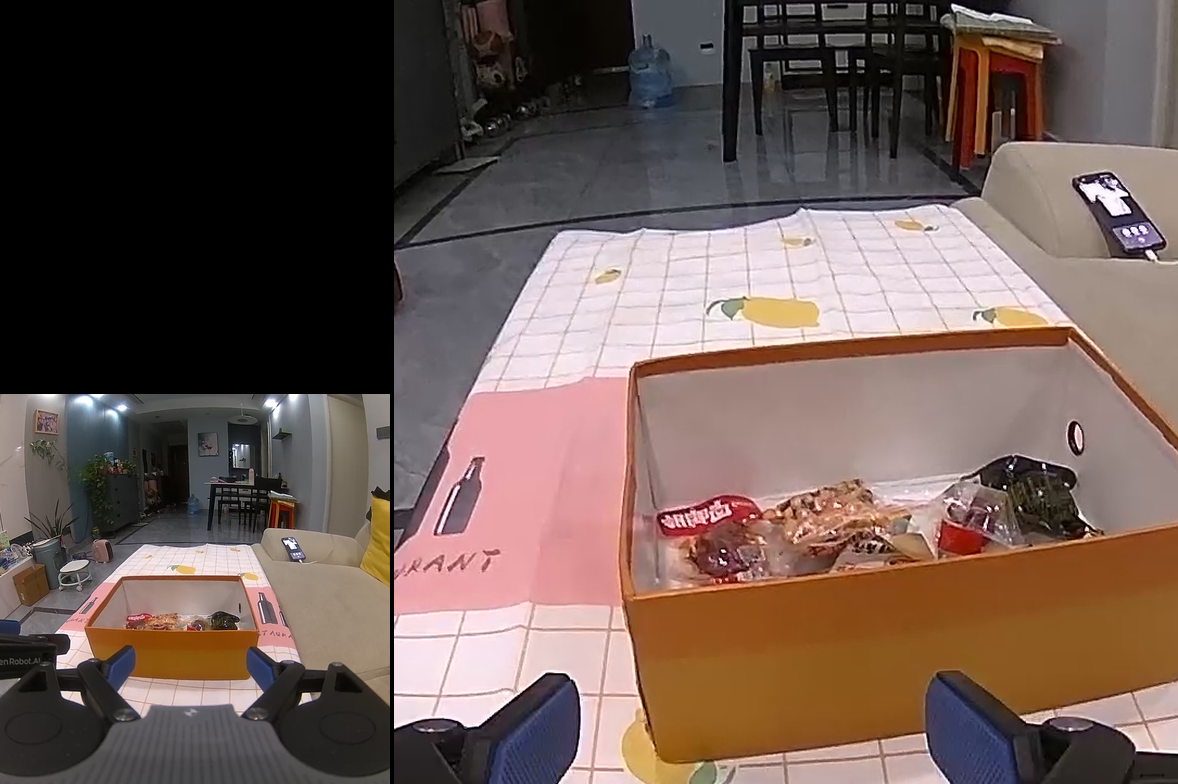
| distance from camera to the spot at pixel (x=743, y=775) | 1.2 feet |
| range to the checked lemon-print tablecloth @ (x=836, y=279) | 3.0 feet |
| depth at the dark green wrapped snack @ (x=1035, y=497) | 1.7 feet |
